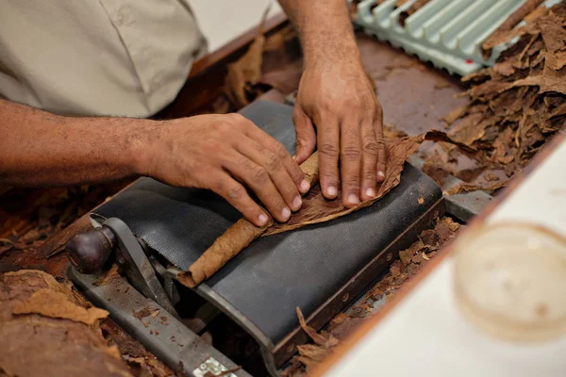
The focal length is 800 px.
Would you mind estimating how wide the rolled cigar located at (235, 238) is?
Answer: approximately 0.023 m
